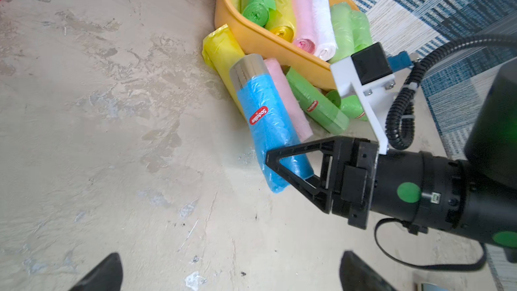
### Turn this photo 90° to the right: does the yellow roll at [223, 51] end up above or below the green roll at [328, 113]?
Above

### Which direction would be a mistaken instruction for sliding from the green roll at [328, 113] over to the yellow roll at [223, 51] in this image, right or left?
Right

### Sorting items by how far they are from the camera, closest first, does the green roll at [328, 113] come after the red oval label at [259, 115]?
Yes

